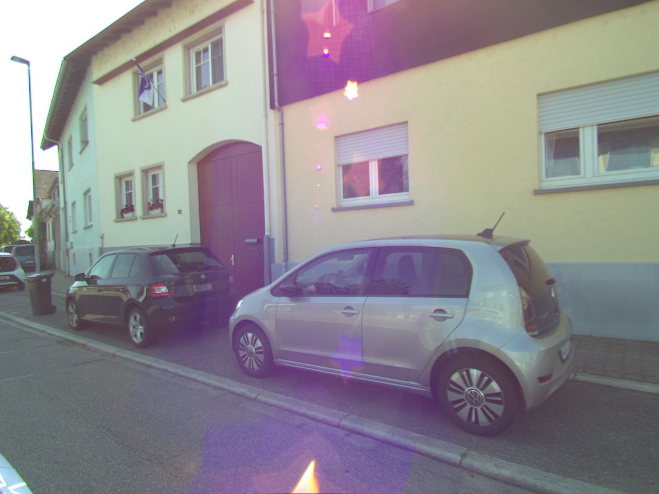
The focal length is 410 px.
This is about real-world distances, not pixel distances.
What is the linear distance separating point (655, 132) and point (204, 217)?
33.8 feet

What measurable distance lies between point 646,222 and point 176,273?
6.23 metres

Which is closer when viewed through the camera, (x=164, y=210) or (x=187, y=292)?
(x=187, y=292)

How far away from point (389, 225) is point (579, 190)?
2.76m

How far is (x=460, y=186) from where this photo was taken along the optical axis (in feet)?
21.3

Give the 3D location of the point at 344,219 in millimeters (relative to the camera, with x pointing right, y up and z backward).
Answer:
(268, 495, -7635)

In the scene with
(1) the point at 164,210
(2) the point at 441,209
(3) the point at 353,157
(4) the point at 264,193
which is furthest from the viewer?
(1) the point at 164,210

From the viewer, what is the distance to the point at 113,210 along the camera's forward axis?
12.4 m

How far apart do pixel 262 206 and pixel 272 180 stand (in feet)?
2.67

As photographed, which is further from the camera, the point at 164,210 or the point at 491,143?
the point at 164,210

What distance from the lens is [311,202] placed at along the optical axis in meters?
8.04

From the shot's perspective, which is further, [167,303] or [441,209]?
[441,209]

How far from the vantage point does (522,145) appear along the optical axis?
6.01 m

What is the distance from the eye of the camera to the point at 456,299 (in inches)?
126

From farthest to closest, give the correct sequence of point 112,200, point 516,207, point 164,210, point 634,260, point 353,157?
point 112,200 → point 164,210 → point 353,157 → point 516,207 → point 634,260

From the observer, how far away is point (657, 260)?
17.3 feet

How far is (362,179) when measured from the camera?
32.9ft

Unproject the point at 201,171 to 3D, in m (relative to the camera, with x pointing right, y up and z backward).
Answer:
(-3.27, 1.87, -10.31)

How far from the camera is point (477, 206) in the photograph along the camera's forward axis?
635 cm

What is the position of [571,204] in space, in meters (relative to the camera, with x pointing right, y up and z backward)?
(3.27, 0.56, -5.73)

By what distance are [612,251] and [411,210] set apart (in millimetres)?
2773

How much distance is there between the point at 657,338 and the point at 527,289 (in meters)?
3.54

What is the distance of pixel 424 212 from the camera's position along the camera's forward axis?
682 centimetres
